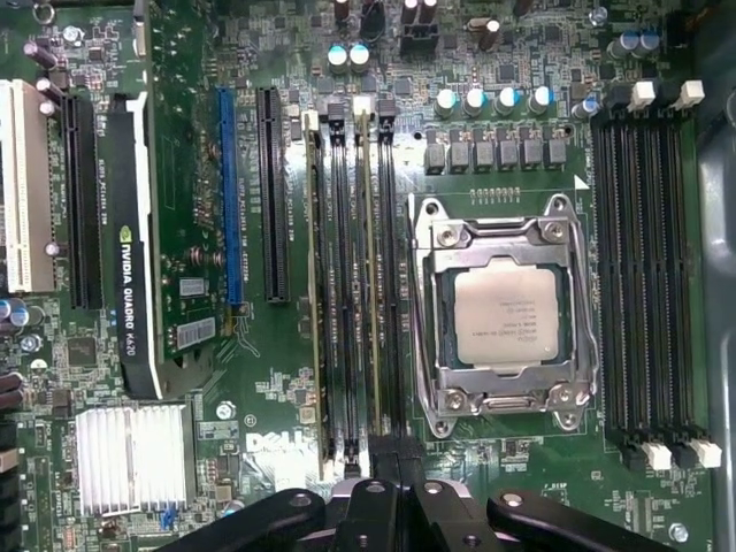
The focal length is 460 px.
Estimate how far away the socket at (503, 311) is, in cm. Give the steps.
Real size ~ 8.4 cm
Opposite edges: (500, 217), (508, 413)
Size in the image = sqrt((508 - 500)**2 + (413 - 217)**2) = 196 px
Depth = focal length * real size / size in the image = 460 * 8.4 / 196 = 19.7 cm
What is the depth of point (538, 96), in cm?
19.0
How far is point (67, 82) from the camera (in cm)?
19.4
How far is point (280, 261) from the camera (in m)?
0.192
